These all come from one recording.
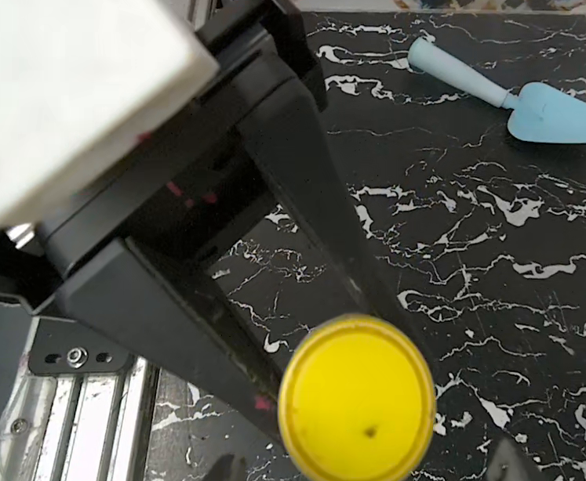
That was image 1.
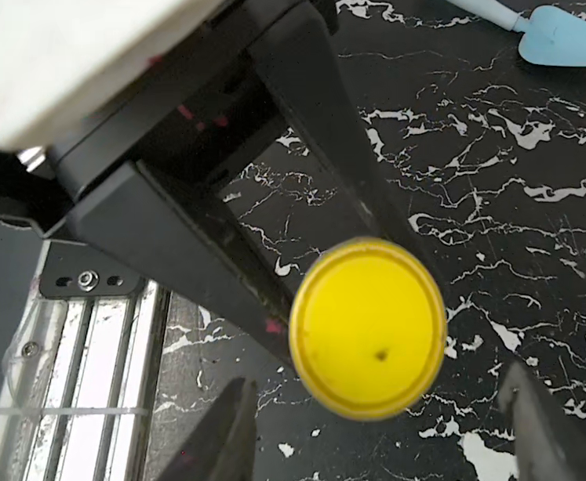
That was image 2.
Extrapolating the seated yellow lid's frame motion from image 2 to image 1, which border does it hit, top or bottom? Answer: Bottom.
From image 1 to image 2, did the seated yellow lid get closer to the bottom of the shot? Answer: No.
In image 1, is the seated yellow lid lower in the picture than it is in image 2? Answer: Yes.
